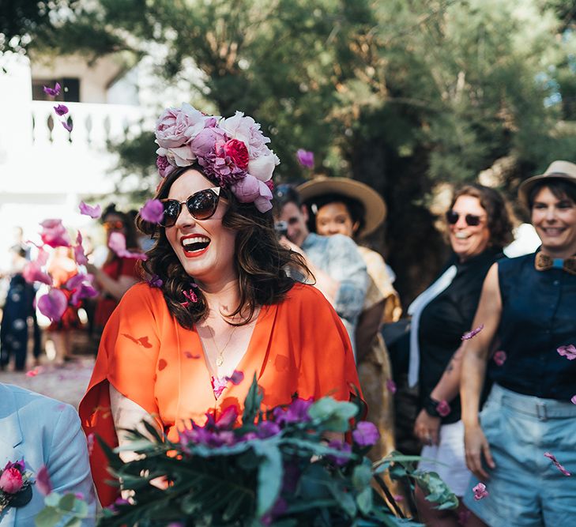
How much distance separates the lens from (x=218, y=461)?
1471 millimetres

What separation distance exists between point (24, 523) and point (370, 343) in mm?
2924

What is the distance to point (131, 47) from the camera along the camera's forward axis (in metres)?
8.16

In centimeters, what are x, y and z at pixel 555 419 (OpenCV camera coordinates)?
(109, 64, 321)

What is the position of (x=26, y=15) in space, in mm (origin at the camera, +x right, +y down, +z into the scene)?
(-1853, -1758, 5586)

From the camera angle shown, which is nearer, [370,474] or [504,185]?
[370,474]

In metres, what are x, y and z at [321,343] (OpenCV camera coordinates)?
(0.11, 0.25, 2.50)

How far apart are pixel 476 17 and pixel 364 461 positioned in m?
5.81

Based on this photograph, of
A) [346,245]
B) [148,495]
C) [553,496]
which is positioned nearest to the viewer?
[148,495]

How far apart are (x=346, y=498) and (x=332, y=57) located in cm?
734

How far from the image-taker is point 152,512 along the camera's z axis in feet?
4.76

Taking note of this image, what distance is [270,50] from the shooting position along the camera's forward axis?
8125 millimetres

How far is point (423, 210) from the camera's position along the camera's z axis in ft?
31.0

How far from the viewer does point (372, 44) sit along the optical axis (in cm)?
809

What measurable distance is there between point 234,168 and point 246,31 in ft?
19.7

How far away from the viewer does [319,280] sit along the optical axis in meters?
3.99

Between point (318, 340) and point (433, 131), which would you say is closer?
point (318, 340)

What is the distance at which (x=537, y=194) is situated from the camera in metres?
3.58

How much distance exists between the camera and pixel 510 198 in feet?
23.3

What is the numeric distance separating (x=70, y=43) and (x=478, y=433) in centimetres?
597

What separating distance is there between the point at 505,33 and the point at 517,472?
14.7ft

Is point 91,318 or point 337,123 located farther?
point 91,318

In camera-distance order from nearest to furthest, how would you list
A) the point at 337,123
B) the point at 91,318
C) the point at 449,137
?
1. the point at 449,137
2. the point at 337,123
3. the point at 91,318
